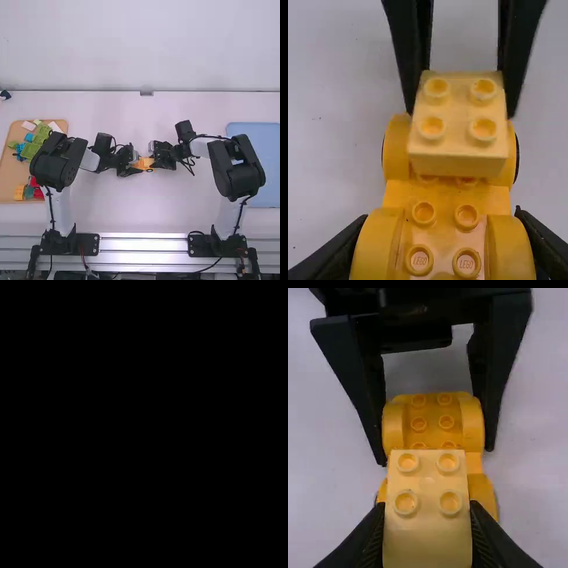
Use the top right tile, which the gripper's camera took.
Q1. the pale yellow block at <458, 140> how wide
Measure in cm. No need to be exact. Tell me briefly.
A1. About 3 centimetres.

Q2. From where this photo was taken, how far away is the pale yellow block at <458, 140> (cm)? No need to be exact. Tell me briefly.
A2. Somewhere near 7 centimetres.

